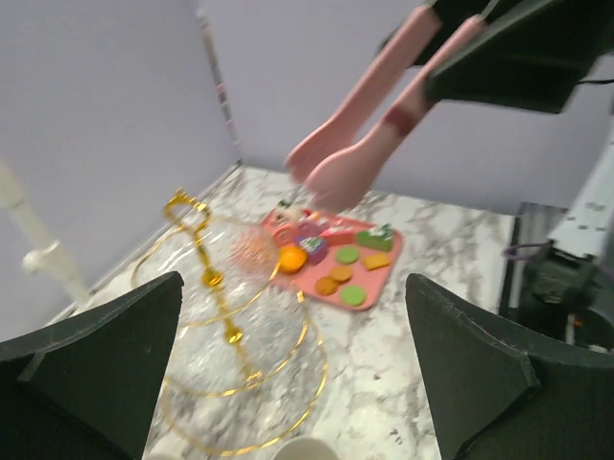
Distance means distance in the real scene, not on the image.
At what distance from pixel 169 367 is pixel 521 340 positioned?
0.61 m

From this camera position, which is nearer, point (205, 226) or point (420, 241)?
point (205, 226)

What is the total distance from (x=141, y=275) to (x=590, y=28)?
422mm

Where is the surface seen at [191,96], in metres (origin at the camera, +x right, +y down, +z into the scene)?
(-0.285, -0.332, 0.897)

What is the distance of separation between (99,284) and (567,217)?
2.711 feet

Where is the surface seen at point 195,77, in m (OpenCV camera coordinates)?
(-0.275, -0.377, 0.894)

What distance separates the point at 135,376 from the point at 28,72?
0.69 metres

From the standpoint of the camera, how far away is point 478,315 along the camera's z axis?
0.10 metres

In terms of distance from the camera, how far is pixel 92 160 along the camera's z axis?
712 millimetres

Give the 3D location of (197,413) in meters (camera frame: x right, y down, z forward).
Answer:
(-0.162, 0.257, 0.535)

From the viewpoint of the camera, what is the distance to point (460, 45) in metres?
0.19

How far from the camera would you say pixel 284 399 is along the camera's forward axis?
21.17 inches

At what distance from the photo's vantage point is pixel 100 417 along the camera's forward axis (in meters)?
0.09

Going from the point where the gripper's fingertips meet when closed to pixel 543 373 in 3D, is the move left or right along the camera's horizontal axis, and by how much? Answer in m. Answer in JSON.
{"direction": "right", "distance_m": 0.046}

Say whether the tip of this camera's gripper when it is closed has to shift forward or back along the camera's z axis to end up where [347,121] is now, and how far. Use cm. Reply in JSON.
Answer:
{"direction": "forward", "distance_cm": 7.9}

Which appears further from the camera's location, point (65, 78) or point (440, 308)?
point (65, 78)

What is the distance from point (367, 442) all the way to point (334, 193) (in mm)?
402

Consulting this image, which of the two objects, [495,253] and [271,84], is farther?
[271,84]

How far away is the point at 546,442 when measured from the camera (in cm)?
6.5

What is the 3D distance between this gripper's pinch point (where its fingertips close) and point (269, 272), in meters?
0.25

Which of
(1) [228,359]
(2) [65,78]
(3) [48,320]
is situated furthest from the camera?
(3) [48,320]

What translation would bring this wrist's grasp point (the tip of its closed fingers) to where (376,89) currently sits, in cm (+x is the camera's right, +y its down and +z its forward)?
(4.6, -10.5, 7.4)

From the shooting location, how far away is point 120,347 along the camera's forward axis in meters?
0.10

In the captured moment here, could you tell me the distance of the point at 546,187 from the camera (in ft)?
2.48

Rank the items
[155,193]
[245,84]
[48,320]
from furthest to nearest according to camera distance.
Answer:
[245,84]
[155,193]
[48,320]

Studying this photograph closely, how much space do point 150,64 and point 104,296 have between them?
1.590 ft

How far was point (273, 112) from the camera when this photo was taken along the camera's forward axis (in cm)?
95.0
